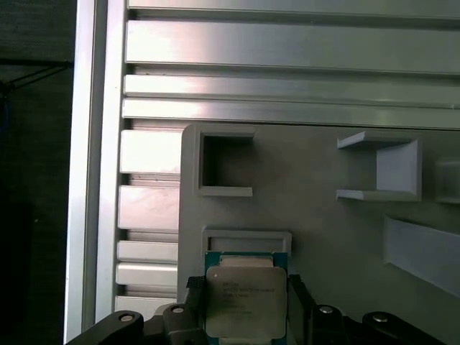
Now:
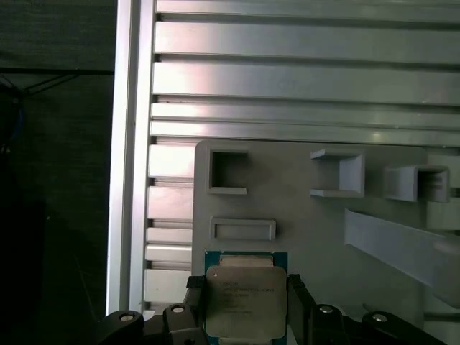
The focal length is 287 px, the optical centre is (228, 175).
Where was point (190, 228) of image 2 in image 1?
[176, 241]
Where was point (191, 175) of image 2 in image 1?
[177, 171]
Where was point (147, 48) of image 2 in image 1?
[119, 2]
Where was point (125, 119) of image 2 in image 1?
[89, 96]
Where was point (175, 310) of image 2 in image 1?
on the gripper
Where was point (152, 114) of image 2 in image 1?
[126, 90]
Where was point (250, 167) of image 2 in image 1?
[256, 159]
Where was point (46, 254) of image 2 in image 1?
[33, 259]
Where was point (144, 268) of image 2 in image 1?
[115, 294]
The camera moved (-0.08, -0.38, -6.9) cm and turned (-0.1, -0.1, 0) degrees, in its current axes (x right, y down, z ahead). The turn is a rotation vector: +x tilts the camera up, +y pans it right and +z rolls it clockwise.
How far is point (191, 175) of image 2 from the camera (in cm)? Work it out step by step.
Same point in image 1: (177, 171)
Lens distortion: small
Corrected for the turn = (177, 171) rotated by (0.1, 0.1, 0) degrees = (178, 171)
Shift in x = 178 - 191 = -13 px
Pixels from centre = 178 - 228 = -50 px
Depth = (focal length * move right - pixels from centre * move ahead) / shift = (287 * (-0.08) - (-50) * (-6.9)) / (-13) = (-22.96 - 345) / (-13) = -367.96 / (-13) = 28.3 cm
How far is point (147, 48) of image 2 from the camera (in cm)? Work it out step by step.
Same point in image 1: (119, 2)
Lens distortion: small
Corrected for the turn = (119, 2) rotated by (0.1, 0.1, 0) degrees = (119, 1)
Shift in y = 1 - 48 = -47 px
Pixels from centre = 1 - 175 = -174 px
Depth = (focal length * move down - pixels from centre * move ahead) / shift = (287 * (-0.38) - (-174) * (-6.9)) / (-47) = (-109.06 - 1200.6) / (-47) = -1309.66 / (-47) = 27.9 cm
